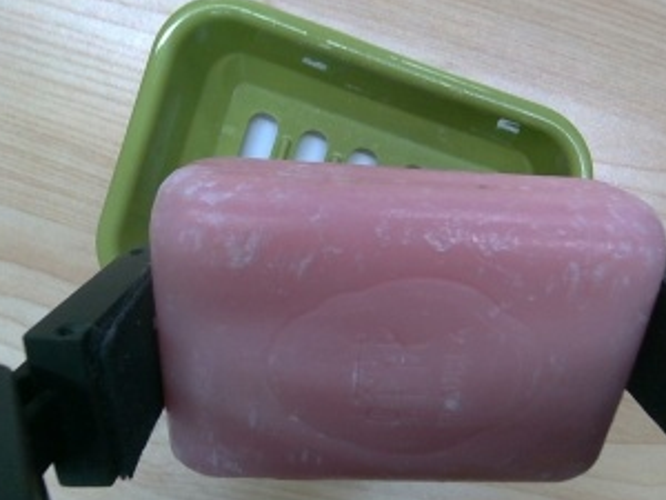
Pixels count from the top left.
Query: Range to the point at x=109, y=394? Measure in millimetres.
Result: 67 mm
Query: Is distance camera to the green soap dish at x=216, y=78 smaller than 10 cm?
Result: no
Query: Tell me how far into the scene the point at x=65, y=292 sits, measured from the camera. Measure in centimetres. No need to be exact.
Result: 18 cm
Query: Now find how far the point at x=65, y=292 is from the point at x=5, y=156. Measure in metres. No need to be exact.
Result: 0.05 m
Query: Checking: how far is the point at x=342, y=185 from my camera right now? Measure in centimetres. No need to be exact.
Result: 7 cm
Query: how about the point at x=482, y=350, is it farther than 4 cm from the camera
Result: yes
